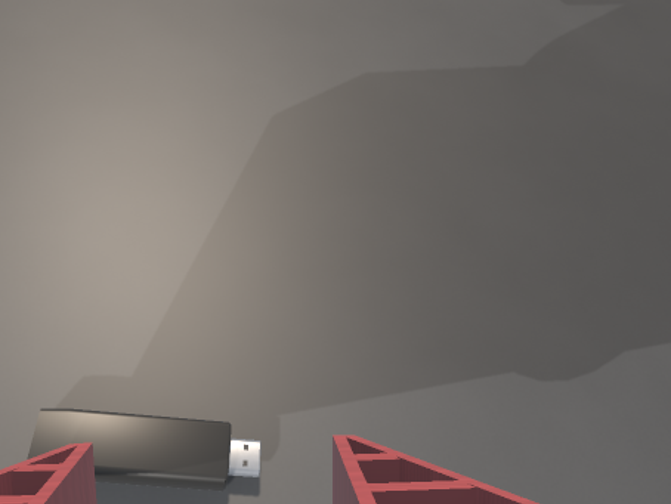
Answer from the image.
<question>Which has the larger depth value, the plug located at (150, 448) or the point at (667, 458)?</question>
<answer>The point at (667, 458)</answer>
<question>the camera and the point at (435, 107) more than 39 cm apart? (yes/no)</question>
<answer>No</answer>
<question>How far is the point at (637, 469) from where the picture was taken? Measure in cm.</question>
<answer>Approximately 17.1 cm</answer>
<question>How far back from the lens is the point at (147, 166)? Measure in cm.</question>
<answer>Approximately 20.0 cm</answer>
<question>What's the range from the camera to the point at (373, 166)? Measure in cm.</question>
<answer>Approximately 22.3 cm</answer>
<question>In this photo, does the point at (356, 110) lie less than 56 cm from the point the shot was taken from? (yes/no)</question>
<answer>Yes</answer>
